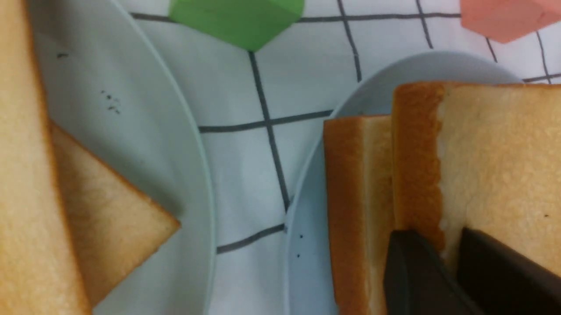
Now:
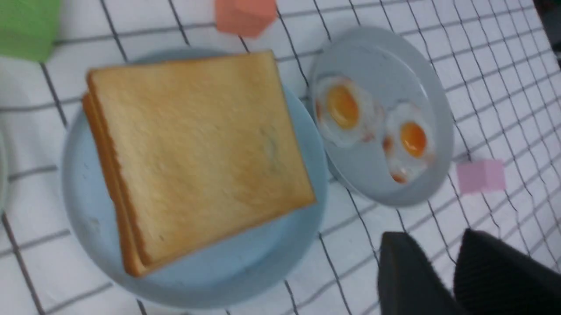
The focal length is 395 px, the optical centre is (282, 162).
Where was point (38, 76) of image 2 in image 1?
[246, 74]
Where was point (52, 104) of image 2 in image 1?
[262, 123]
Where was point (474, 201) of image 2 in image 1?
out of view
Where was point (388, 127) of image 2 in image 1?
out of view
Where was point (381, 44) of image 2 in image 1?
out of view
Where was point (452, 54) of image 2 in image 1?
out of view
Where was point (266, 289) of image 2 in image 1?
out of view
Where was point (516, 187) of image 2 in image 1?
out of view
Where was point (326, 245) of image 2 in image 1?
out of view
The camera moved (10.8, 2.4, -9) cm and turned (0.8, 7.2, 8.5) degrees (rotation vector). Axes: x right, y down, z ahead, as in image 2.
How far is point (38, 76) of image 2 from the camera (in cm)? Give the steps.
Same point in image 1: (246, 74)
Lens distortion: small
Corrected for the turn = (246, 74) rotated by (-0.8, -7.2, -8.5) degrees = (183, 88)
Disparity in x = 183 - 38 = 145 px
Pixels from centre = 183 - 282 = -99 px
Depth = (focal length * move right - pixels from centre * move ahead) / disparity = (395 * 10.8 - (-99) * (-9)) / 145 = (4266 - 891) / 145 = 3375 / 145 = 23.3 cm
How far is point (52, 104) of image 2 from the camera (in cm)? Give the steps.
Same point in image 1: (262, 123)
Lens distortion: small
Corrected for the turn = (262, 123) rotated by (-0.8, -7.2, -8.5) degrees = (207, 135)
Disparity in x = 207 - 52 = 155 px
Pixels from centre = 207 - 282 = -75 px
Depth = (focal length * move right - pixels from centre * move ahead) / disparity = (395 * 10.8 - (-75) * (-9)) / 155 = (4266 - 675) / 155 = 3591 / 155 = 23.2 cm
